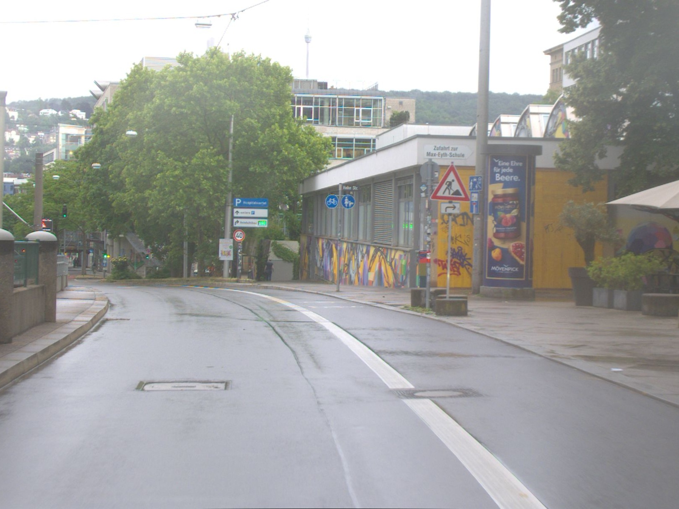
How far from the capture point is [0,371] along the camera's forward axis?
47.3ft

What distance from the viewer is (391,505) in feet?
26.8

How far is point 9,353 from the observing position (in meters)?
16.5

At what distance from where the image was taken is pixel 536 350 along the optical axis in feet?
60.9

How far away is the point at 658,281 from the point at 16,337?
65.3 ft

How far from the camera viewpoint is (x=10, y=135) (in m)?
19.6

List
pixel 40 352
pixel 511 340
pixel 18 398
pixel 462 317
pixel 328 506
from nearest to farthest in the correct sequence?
pixel 328 506 < pixel 18 398 < pixel 40 352 < pixel 511 340 < pixel 462 317

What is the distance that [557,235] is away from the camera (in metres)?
43.7

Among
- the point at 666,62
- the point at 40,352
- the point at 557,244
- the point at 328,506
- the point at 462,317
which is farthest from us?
the point at 557,244

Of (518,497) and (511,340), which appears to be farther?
(511,340)

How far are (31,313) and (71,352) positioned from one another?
49.0 inches

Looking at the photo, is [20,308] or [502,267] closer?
[20,308]

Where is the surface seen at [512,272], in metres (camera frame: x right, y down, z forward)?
(4.66, 0.49, 39.23)

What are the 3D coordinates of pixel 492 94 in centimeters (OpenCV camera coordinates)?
(431, -448, 4100)

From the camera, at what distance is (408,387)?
14297mm

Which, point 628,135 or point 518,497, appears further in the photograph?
point 628,135

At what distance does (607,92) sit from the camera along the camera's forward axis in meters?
38.6

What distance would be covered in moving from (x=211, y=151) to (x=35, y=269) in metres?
58.1

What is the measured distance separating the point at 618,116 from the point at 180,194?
1710 inches

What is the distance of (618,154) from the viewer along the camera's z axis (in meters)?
39.4

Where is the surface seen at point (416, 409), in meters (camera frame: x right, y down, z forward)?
(0.66, 1.32, 12.52)

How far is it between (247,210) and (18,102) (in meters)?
53.2

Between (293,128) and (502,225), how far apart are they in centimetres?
4105
